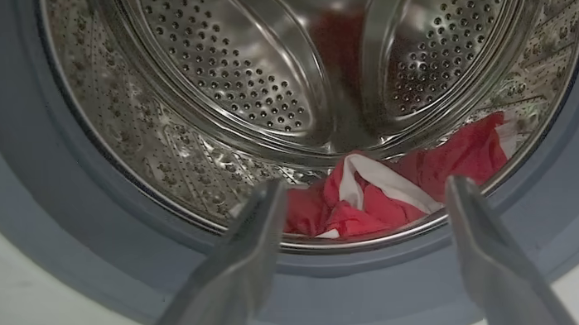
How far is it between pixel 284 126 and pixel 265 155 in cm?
5.1

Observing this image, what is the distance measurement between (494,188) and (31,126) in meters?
0.283

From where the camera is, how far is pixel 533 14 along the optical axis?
471 mm

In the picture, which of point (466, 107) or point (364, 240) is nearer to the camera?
point (364, 240)

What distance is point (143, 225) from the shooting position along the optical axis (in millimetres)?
287

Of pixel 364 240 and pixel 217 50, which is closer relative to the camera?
pixel 364 240

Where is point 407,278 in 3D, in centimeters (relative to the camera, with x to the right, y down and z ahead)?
(8.1, 8.0, 27.1)

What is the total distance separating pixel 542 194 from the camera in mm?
227

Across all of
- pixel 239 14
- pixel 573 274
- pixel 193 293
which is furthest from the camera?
pixel 239 14

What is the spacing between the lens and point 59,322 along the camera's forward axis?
0.858 feet

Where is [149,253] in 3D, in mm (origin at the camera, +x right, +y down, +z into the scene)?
(-82, 55, 266)

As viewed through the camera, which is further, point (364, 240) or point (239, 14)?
point (239, 14)

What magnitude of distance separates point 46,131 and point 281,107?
0.393 metres

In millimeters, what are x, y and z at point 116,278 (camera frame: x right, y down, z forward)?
(-90, 62, 239)

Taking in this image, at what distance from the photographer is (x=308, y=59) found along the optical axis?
1.807 ft

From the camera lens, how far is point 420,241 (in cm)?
29.8

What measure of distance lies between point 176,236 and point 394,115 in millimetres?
389

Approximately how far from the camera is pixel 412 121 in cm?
58.9

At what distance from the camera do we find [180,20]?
22.21 inches

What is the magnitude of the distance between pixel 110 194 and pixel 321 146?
0.389 metres

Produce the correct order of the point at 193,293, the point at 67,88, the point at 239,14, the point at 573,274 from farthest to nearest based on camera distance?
the point at 239,14 > the point at 67,88 > the point at 573,274 > the point at 193,293

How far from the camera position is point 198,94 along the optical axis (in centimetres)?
61.5

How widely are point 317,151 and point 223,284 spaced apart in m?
0.558
